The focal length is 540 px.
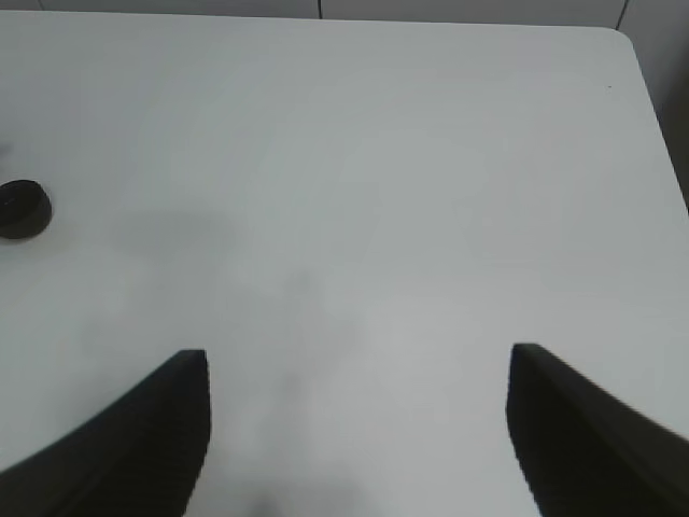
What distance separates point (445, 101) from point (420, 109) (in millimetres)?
28

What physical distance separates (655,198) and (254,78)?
383 millimetres

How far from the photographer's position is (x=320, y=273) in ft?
1.346

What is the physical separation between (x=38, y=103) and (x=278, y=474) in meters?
0.404

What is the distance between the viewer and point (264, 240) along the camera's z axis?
1.398ft

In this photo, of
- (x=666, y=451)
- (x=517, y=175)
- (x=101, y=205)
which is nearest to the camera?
(x=666, y=451)

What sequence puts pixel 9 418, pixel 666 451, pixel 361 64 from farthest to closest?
pixel 361 64 > pixel 9 418 > pixel 666 451

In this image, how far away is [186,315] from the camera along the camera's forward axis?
387 mm

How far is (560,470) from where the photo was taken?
0.095 m

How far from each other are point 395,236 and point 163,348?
0.632 ft

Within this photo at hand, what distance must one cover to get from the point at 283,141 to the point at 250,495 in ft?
0.964

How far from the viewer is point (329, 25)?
0.593 m

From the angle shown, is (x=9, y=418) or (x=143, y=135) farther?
(x=143, y=135)

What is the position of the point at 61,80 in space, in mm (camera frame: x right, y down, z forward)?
(-274, -155, 527)

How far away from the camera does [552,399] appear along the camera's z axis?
97 mm

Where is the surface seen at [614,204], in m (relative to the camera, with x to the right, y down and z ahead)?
(0.227, -0.030, 0.459)

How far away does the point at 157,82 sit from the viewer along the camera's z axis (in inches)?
20.85

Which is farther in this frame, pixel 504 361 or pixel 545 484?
pixel 504 361

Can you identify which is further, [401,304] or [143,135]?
[143,135]

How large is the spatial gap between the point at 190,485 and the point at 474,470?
26.8cm

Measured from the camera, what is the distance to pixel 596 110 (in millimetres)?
525

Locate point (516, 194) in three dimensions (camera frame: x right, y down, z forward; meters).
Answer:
(0.147, -0.039, 0.462)

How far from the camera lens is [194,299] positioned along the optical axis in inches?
15.50
